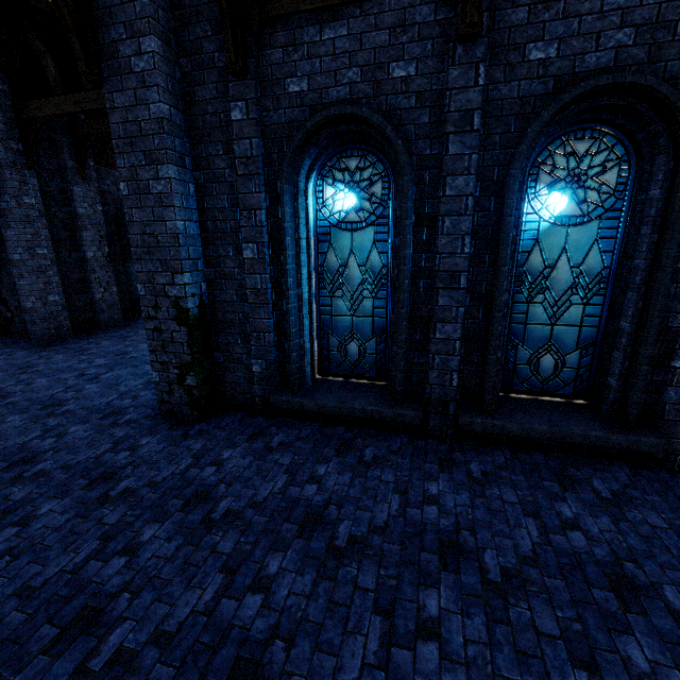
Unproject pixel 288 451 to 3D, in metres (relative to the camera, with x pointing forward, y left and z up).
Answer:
(5.18, 0.79, -1.69)

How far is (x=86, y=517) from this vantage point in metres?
3.95

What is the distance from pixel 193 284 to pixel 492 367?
4758mm

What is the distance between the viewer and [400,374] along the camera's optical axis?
5074 mm

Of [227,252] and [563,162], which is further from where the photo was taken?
[227,252]

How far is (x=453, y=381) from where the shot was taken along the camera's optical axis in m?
5.11

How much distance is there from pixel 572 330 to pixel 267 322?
15.2 ft

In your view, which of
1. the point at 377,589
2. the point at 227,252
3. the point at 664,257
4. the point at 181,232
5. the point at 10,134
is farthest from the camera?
the point at 10,134

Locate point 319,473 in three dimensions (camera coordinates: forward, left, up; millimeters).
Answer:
(4672, 285, -1832)

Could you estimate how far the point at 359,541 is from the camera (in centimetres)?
360

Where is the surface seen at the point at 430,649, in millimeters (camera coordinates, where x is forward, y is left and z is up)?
(2633, -703, -2398)

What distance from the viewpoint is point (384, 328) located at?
5645 millimetres

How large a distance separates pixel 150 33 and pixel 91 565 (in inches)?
251

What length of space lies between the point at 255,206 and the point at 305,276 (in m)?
1.29

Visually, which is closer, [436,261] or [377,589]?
[377,589]

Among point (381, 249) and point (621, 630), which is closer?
point (621, 630)

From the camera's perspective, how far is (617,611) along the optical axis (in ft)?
9.48

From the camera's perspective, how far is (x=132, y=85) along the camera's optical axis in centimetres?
475

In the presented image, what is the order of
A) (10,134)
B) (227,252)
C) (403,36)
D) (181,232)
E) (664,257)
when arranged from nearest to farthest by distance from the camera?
(664,257) < (403,36) < (181,232) < (227,252) < (10,134)

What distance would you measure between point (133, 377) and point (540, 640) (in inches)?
343

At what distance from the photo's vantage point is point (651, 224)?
13.1 ft

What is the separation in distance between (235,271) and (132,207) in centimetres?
178

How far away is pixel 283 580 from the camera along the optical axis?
125 inches
